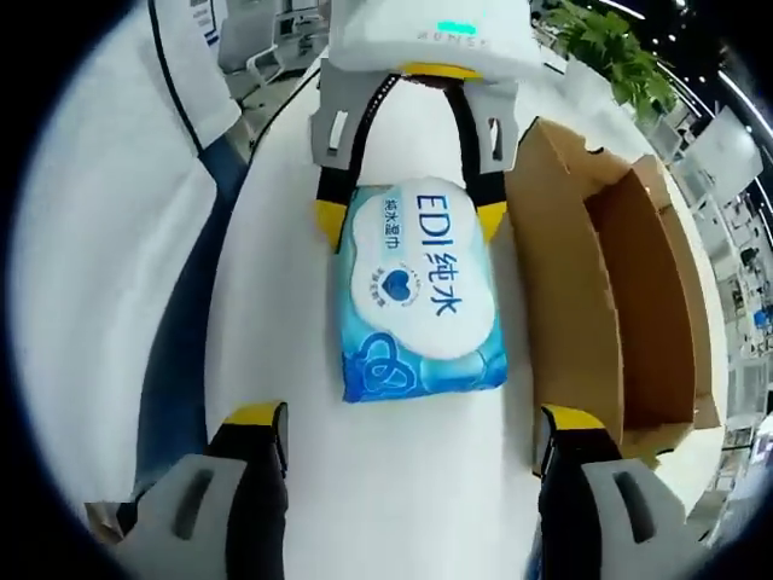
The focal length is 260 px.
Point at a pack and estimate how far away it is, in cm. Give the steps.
Pixel: (417, 291)
Endpoints: (338, 297), (491, 279)
Apparent size = √((491 − 338)² + (297 − 279)²) = 154 px
True size ≈ 8.0 cm
Depth = focal length × true size / apparent size = 260 × 8.0 / 154 = 13.5 cm
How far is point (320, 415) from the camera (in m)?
0.157
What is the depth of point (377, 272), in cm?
12.6
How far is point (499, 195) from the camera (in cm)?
14.3
